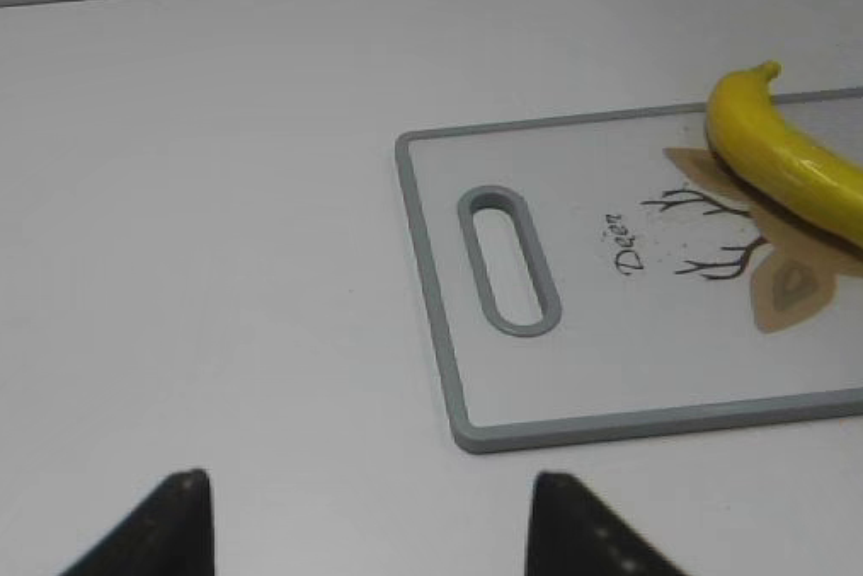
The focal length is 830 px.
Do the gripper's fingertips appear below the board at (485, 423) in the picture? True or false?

True.

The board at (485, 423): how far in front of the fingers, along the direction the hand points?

Along the gripper's pointing direction, the board at (485, 423) lies ahead of the fingertips by 9.4in.

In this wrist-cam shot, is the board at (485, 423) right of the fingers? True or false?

true

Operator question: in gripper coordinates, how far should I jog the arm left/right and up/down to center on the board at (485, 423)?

To line the gripper up with the board at (485, 423) in its own frame, it should move 2.2in to the right and 4.3in down.

